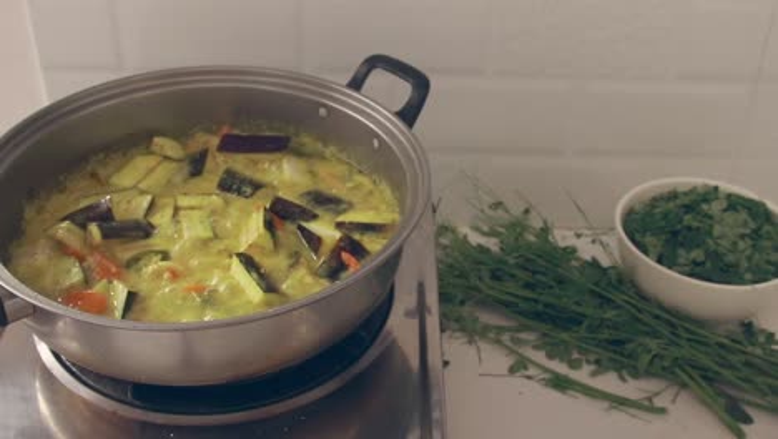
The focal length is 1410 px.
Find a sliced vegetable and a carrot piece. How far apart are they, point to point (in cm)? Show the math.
Sliced vegetable: pixel (251, 143), depth ≈ 104.5 cm
Carrot piece: pixel (87, 301), depth ≈ 91.5 cm
Difference in the image plane ≈ 14.5 cm
Depth difference = 104.5 − 91.5 = 13.0 cm
Total distance = √(difference in the image plane² + depth difference²) = √(14.5² + 13.0²) = 19.5 cm
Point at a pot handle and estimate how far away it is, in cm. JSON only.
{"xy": [401, 73], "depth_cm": 98.8}
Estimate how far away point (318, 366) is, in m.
0.926
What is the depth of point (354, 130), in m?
1.016
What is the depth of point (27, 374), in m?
0.930
